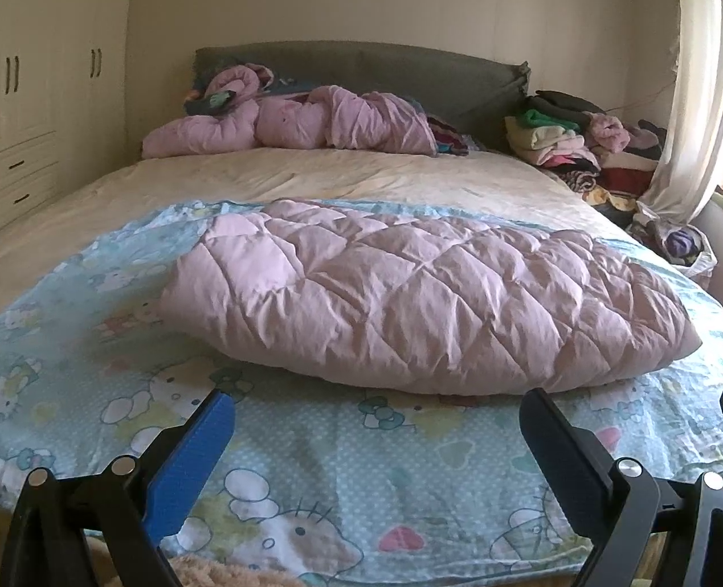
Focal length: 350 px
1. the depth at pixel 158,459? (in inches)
Approximately 2.7 inches.
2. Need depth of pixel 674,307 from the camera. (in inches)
The camera is 11.3 inches from pixel 674,307.
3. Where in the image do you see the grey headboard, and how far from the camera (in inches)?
375,66, 72.2 inches
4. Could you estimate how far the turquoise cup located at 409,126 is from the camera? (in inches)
I can't find the turquoise cup in this picture.
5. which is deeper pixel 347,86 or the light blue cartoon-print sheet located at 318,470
The more distant is pixel 347,86.
